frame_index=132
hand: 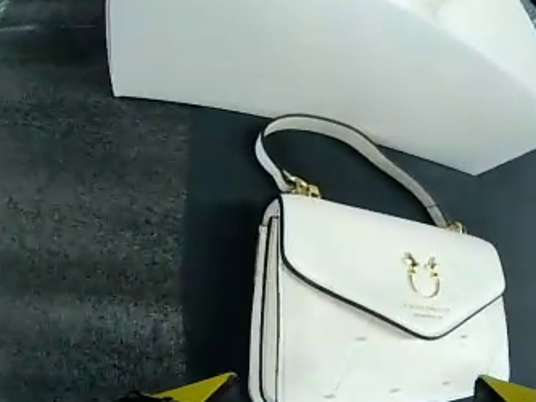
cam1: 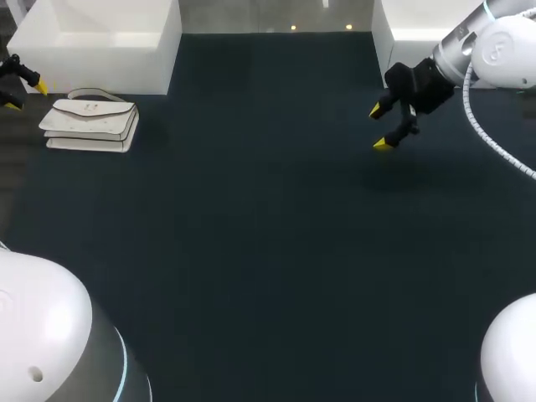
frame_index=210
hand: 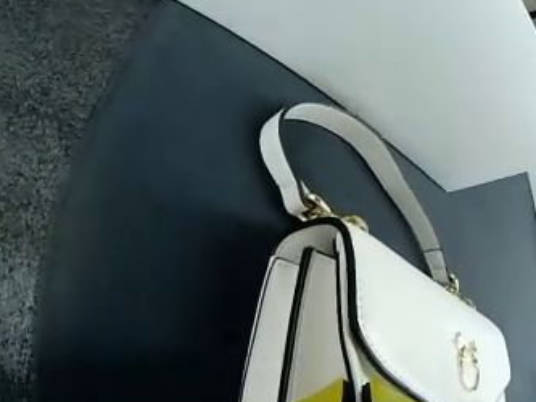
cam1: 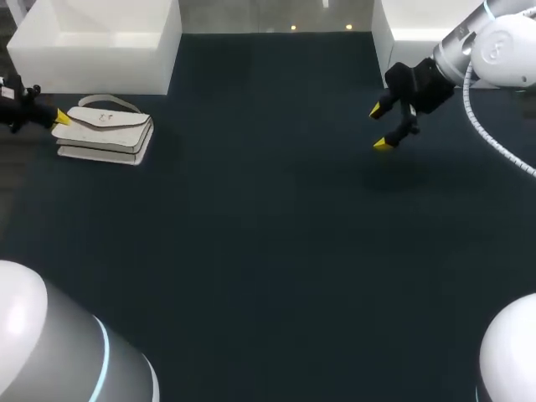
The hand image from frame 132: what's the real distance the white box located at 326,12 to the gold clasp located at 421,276 about 17.7 cm
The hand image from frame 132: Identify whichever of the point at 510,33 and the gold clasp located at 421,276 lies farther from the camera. the point at 510,33
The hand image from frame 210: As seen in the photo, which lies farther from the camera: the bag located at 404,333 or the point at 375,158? the point at 375,158
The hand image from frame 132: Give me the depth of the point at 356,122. about 27.7 cm
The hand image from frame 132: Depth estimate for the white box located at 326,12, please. about 17.5 cm
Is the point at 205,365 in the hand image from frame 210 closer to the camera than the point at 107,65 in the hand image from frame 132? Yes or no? yes
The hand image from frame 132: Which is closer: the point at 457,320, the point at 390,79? the point at 457,320
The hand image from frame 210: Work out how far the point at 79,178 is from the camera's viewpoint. about 12.6 cm
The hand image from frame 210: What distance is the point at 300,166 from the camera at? about 20.2 cm
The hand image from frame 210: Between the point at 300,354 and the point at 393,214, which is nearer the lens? the point at 300,354
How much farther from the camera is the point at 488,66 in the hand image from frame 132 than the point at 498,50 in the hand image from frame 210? 3.1 cm
